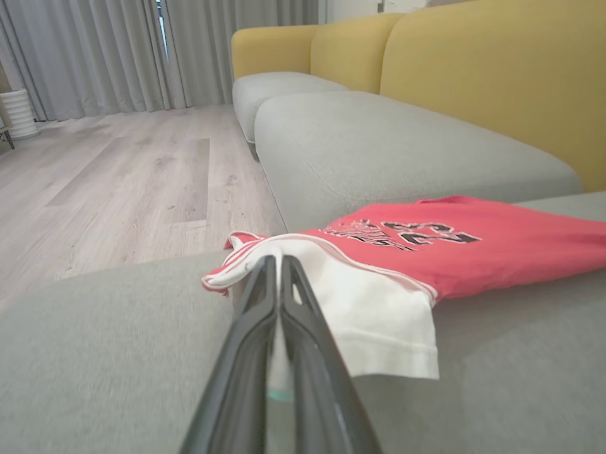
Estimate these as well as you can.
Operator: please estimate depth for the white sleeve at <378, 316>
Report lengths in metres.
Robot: Around 0.155 metres
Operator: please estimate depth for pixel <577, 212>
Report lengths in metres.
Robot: Around 0.413 metres
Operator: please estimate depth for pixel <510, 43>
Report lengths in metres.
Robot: Around 0.848 metres
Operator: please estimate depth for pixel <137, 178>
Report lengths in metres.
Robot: Around 1.525 metres
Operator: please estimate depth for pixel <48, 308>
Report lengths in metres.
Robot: Around 0.277 metres
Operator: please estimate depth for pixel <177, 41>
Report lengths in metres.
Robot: Around 2.937 metres
